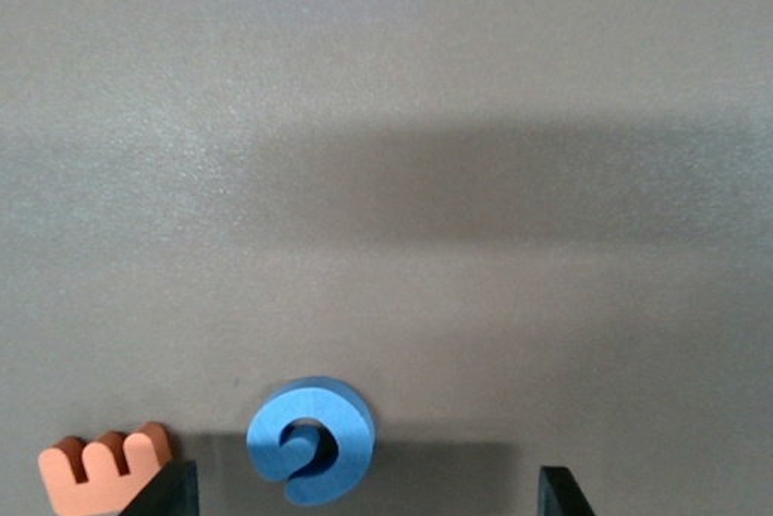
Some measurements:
**Which is nearer the right edge of the frame, the round blue letter seen at (313, 441) or the orange letter seen at (105, 467)?
(a) the orange letter
(b) the round blue letter**
b

**If the round blue letter seen at (313, 441) should be pushed toward the orange letter seen at (105, 467), do the fingers go on its right or left side in the camera image?
(a) left
(b) right**
b

